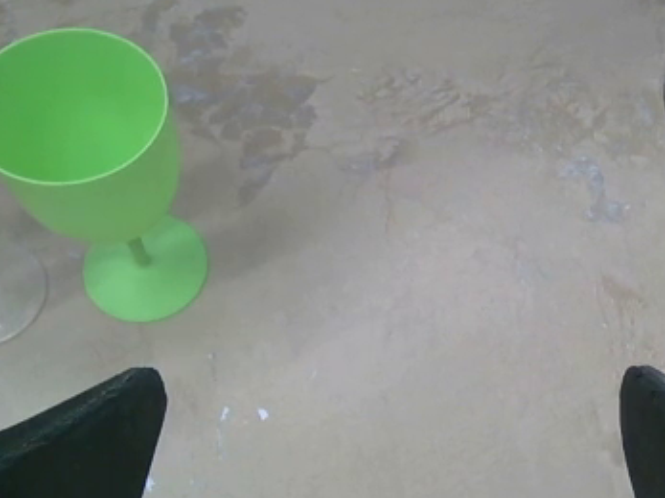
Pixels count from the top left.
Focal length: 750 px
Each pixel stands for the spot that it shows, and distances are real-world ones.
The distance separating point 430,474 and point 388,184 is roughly 196 millimeters.
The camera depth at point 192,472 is 428 millimeters.
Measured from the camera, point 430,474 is 427 millimeters away.
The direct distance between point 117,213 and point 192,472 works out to 162 millimeters.
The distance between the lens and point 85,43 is 358 millimeters.
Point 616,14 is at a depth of 591 millimeters.
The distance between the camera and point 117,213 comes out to 349 millimeters.
